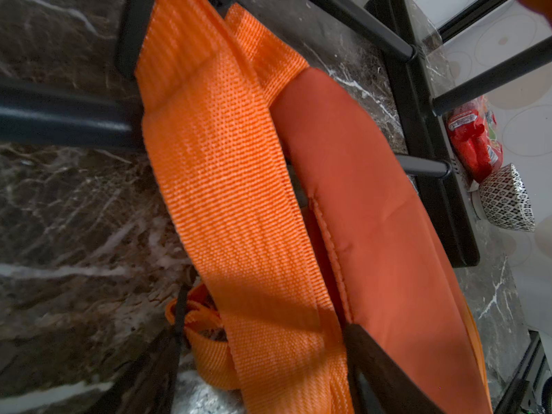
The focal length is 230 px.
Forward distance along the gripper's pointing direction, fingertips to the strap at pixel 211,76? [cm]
Approx. 2.9 cm.
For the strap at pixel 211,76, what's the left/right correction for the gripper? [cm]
Left by 1.7 cm.
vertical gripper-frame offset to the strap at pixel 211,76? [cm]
Up by 8.9 cm.
